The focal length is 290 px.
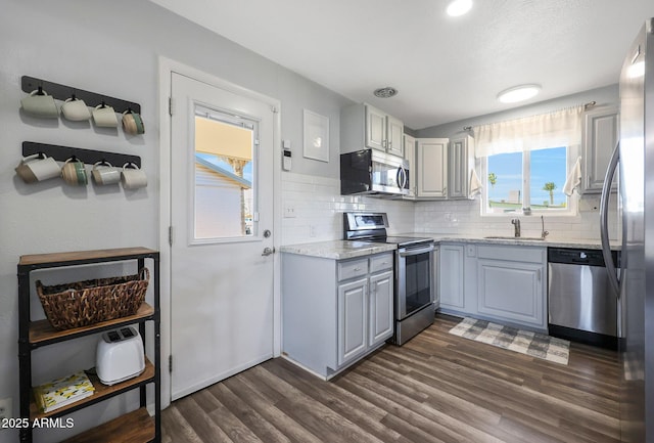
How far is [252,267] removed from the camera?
2271 mm

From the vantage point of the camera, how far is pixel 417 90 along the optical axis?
117 inches

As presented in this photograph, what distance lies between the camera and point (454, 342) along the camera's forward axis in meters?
2.72

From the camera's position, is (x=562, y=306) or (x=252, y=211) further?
(x=562, y=306)

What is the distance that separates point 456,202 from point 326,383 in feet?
9.79

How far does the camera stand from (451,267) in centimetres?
341

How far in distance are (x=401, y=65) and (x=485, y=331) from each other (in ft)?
8.87

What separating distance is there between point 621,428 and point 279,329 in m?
2.16

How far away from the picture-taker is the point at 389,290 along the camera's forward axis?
256 cm

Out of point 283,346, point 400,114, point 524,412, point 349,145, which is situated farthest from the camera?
point 400,114

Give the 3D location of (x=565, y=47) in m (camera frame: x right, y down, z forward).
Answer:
(1.83, -1.33, 2.21)

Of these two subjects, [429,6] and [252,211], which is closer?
[429,6]

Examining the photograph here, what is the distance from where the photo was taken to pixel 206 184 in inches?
79.7

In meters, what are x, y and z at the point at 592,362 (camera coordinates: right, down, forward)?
(2.13, 1.13, 2.31)

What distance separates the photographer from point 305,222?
2.67 m

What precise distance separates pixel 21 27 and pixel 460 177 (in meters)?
3.94

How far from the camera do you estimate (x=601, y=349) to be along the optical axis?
2531mm

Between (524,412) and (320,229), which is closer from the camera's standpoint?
(524,412)

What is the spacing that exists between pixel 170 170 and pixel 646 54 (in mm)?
2302

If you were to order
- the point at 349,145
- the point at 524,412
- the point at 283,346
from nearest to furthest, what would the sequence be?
the point at 524,412, the point at 283,346, the point at 349,145

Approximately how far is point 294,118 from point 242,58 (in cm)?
62

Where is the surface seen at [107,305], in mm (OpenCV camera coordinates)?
(-987, 377, 1293)

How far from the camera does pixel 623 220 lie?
1.33 metres
